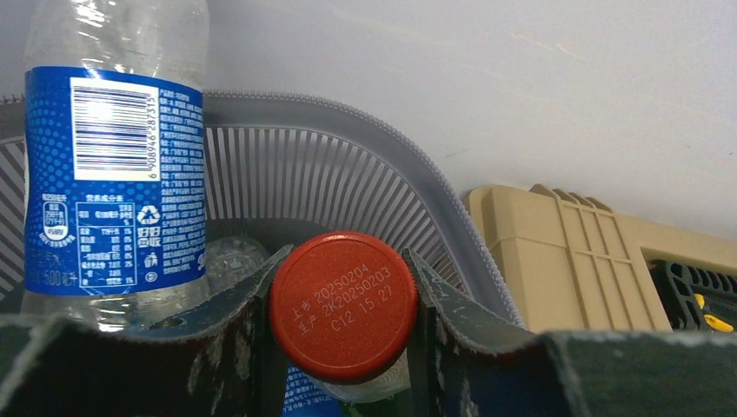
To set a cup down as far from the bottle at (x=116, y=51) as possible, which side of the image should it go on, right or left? Right.
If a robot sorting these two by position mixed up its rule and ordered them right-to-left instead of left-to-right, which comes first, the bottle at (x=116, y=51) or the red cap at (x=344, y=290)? The red cap.
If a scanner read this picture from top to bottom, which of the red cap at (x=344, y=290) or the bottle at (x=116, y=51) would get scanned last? The red cap.
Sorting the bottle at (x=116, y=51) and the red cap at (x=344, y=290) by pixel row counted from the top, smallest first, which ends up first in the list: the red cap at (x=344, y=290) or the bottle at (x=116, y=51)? The bottle.
